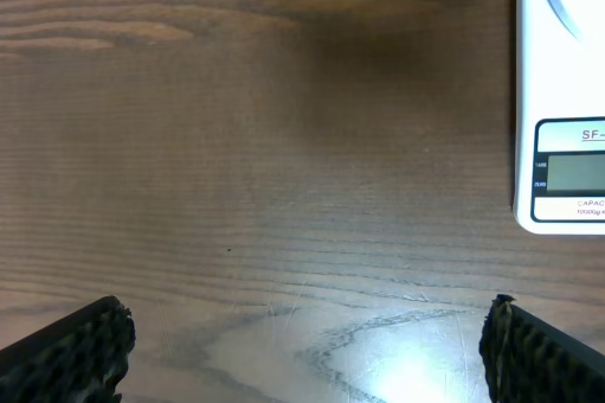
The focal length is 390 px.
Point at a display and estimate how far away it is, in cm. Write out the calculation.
Pixel: (589, 172)
Edges: (602, 154), (602, 190)
Size in the image = 190 - 154 = 36 px
Real size ~ 1.9 cm
Depth = focal length * real size / size in the image = 390 * 1.9 / 36 = 20.6 cm
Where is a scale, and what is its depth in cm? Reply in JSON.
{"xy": [602, 25], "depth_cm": 18.4}
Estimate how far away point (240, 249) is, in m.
0.254
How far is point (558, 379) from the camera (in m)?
0.073
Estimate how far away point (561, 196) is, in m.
0.203
